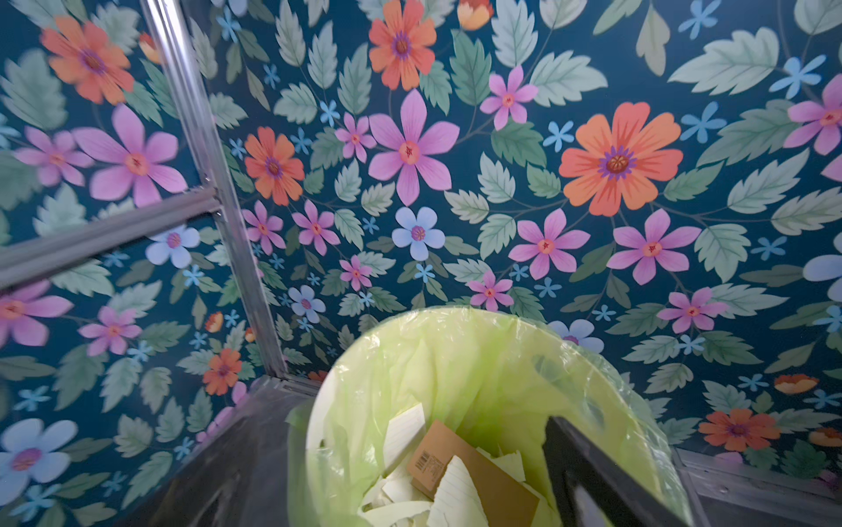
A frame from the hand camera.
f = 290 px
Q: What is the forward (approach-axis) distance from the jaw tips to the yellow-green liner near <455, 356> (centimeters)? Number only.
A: 21.2
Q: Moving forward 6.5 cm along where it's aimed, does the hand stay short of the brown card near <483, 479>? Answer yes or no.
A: yes
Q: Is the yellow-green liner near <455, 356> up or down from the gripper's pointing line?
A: down
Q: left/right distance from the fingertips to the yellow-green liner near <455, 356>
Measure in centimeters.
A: right: 5.9
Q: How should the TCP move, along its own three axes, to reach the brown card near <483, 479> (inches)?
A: right: 3.5, down: 10.7 and forward: 5.4
